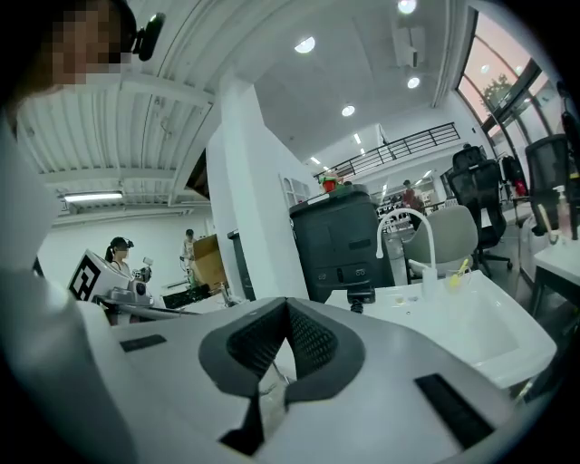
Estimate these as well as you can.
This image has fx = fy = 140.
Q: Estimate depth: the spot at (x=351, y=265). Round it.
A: about 29 inches
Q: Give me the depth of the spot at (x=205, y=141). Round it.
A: about 62 inches
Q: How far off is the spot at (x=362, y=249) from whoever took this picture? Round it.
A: about 28 inches
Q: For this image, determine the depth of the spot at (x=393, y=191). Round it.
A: about 184 inches
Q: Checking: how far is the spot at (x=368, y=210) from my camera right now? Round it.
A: about 28 inches
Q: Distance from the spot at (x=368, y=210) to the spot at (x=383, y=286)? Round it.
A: about 18 inches
